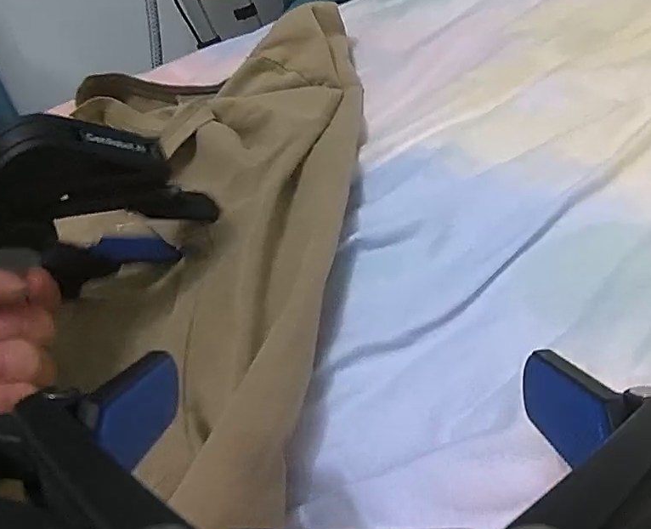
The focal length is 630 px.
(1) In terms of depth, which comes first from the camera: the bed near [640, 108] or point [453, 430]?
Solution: Point [453, 430].
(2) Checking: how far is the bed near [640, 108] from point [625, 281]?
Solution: ~5.3 in.
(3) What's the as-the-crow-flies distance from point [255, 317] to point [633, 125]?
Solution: ~8.8 in.
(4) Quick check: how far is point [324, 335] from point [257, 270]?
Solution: ~1.7 in.
